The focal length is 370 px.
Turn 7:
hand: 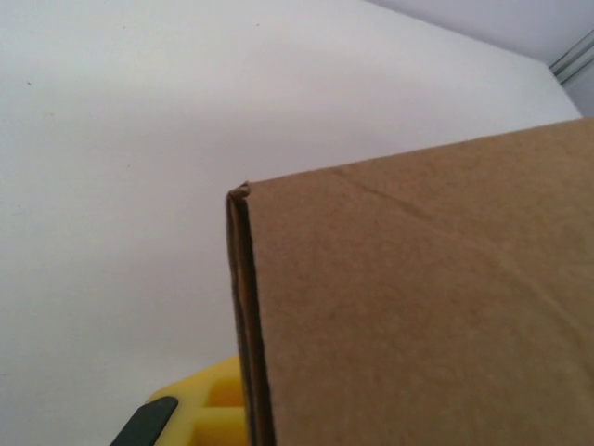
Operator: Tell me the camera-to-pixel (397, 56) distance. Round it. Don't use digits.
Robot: forty centimetres
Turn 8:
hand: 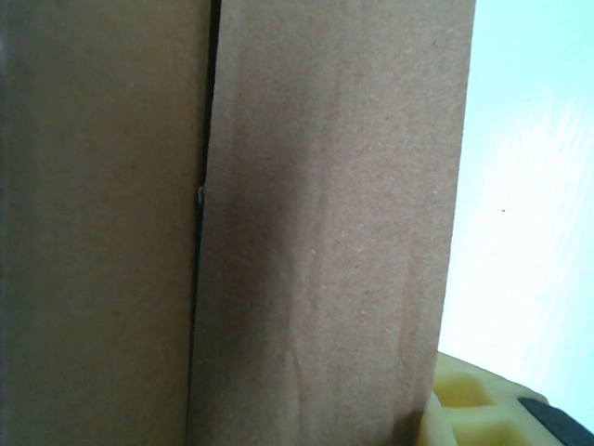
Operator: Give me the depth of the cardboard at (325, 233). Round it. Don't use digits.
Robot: six centimetres
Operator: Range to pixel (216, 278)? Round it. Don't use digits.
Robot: six centimetres
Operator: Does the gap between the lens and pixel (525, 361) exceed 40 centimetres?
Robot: no
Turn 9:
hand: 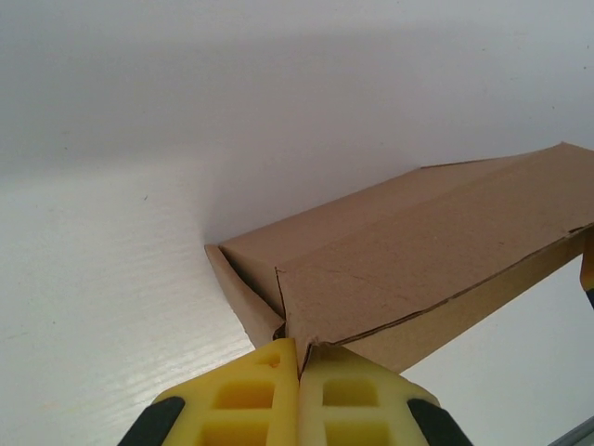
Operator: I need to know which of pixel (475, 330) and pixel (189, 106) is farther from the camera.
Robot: pixel (475, 330)
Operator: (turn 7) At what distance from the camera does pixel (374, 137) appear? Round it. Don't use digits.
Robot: thirty-one centimetres
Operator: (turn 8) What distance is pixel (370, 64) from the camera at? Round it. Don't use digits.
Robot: six centimetres
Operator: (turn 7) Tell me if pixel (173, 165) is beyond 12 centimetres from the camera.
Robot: yes
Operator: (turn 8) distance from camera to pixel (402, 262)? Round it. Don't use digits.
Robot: seven centimetres
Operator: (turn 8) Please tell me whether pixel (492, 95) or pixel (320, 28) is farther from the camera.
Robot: pixel (492, 95)
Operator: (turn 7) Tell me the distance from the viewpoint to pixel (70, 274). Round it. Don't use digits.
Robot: seventeen centimetres
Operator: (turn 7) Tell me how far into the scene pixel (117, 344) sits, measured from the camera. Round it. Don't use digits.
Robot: sixteen centimetres
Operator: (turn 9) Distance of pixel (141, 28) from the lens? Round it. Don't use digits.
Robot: eighteen centimetres
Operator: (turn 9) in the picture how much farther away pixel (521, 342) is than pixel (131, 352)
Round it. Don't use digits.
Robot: twelve centimetres
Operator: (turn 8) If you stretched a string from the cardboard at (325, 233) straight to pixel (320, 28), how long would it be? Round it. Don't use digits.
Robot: four centimetres
